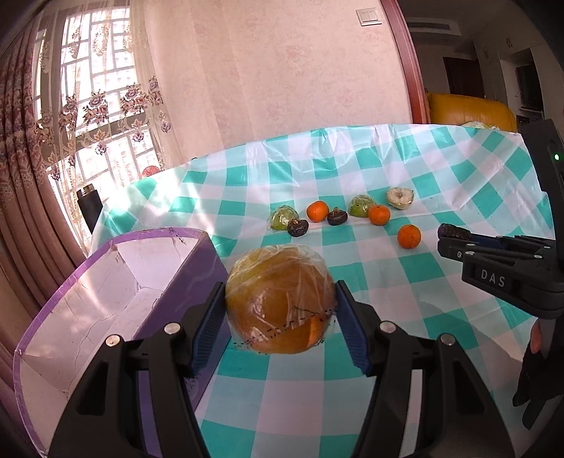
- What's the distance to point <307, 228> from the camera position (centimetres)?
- From the viewpoint of this photo, point <307, 228> is 40.0 cm away.
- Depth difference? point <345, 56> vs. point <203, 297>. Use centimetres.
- Measured from the camera, point <345, 56> sits behind point <203, 297> by 44.9 cm.
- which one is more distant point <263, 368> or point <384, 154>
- Given point <263, 368> and point <384, 154>, the farther one from the lens is point <384, 154>.
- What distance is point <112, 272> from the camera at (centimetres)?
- The camera's distance to point <112, 272> comes out to 29.4 cm.
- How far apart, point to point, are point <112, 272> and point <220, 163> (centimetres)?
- Measured in 3D, the distance from point <112, 272> to point <220, 163> is 38.0 cm.
